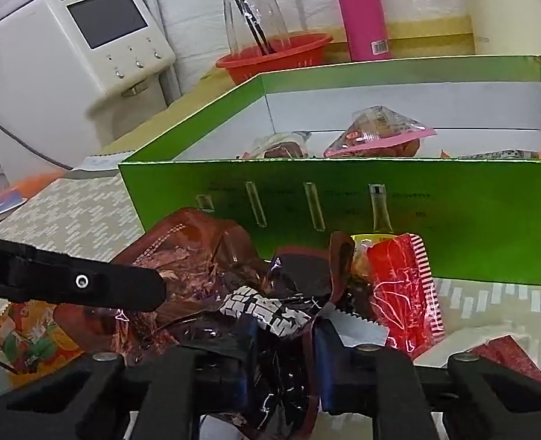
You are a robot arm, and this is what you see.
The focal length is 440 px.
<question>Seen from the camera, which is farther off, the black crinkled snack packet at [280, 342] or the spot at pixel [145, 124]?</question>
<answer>the spot at pixel [145, 124]</answer>
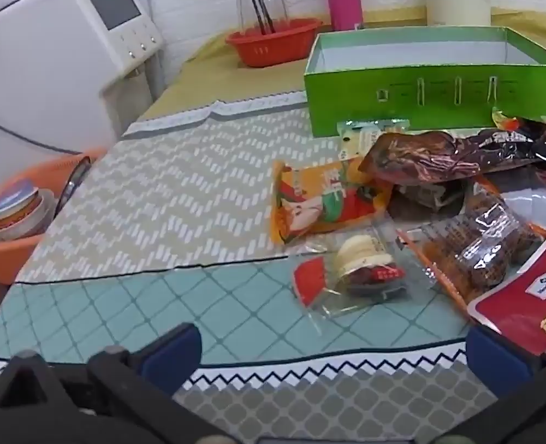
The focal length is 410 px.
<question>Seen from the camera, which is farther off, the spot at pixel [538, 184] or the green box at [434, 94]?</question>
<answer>the green box at [434, 94]</answer>
